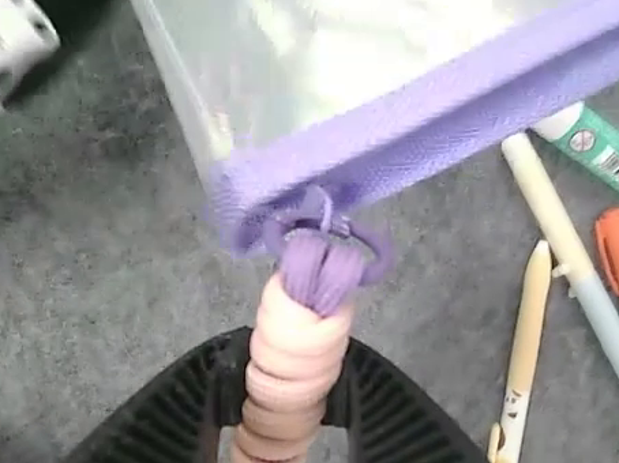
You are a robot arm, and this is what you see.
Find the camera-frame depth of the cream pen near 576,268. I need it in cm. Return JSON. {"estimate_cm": 27.5}
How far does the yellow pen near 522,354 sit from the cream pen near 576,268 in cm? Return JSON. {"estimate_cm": 4.5}
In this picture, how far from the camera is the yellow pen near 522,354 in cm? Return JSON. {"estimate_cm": 28.1}
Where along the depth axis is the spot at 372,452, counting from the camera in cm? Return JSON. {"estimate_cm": 9.7}
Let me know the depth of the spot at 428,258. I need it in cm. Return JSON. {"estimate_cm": 28.1}
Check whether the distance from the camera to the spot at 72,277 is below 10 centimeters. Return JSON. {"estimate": false}
